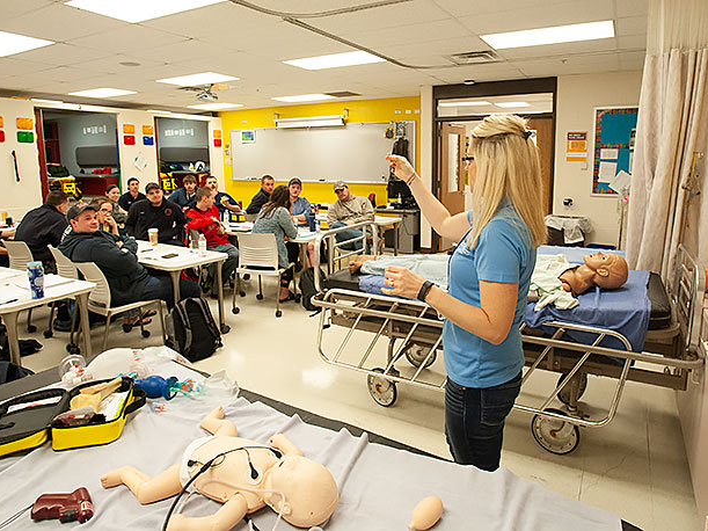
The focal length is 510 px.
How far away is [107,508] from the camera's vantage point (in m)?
1.39

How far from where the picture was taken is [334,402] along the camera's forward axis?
11.3 ft

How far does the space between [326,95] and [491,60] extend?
151 inches

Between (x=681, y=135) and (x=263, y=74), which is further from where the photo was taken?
(x=263, y=74)

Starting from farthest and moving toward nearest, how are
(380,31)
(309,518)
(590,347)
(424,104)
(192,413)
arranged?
(424,104), (380,31), (590,347), (192,413), (309,518)

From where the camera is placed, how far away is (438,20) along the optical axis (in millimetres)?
4141

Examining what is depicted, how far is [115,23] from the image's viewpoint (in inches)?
171

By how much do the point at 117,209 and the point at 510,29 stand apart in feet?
18.1

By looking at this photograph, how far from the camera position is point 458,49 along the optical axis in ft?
17.1

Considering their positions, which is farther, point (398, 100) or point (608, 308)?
point (398, 100)

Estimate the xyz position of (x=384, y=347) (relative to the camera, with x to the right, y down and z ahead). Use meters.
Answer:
(0.27, 0.71, 4.44)

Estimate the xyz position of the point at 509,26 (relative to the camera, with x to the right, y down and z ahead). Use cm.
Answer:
(133, -204, 427)

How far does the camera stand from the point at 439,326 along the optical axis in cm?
277

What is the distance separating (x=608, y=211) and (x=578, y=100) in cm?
155

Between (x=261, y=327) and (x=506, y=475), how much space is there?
3883 millimetres

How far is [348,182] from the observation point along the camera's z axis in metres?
9.98

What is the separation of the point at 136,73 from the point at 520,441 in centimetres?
625

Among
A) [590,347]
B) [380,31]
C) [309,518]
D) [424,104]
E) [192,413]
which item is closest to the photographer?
[309,518]

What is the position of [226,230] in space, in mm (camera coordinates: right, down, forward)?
(-1578, -443, 6557)

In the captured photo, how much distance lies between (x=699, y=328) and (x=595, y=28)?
3268 mm

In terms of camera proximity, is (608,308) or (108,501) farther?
(608,308)

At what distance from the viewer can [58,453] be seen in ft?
5.38

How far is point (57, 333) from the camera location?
5.07 m
